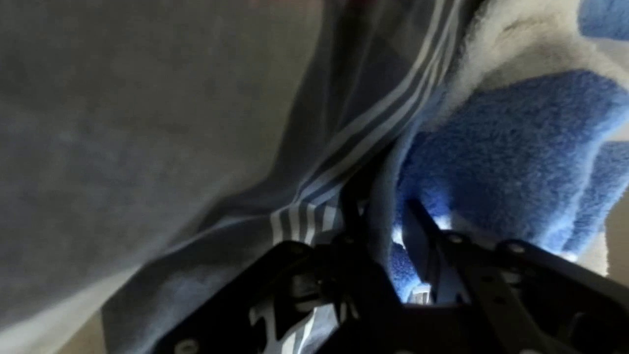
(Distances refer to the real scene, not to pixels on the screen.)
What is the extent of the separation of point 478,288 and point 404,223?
7.2 cm

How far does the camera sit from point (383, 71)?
0.386 ft

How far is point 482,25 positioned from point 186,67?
129 mm

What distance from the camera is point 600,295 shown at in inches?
3.80

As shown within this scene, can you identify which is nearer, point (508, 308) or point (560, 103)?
point (508, 308)

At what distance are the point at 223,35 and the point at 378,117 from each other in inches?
3.09

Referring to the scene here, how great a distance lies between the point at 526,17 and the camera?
148mm

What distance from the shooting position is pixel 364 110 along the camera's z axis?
0.412 feet

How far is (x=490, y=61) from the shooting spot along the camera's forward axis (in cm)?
14.9

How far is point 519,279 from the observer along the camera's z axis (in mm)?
115

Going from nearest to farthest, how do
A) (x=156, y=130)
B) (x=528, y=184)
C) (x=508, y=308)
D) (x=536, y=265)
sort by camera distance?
(x=156, y=130), (x=508, y=308), (x=536, y=265), (x=528, y=184)

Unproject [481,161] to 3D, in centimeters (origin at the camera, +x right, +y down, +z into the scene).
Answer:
(6.7, -0.8, 14.6)

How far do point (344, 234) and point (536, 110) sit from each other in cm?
9.0

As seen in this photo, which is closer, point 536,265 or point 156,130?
point 156,130

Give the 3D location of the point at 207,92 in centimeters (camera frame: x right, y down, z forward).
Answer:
(-2.1, -1.7, 6.8)

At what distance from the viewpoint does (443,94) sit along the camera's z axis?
0.506 ft

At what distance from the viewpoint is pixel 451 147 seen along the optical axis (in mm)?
154

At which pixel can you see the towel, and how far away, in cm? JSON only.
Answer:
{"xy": [506, 152], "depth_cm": 14.2}
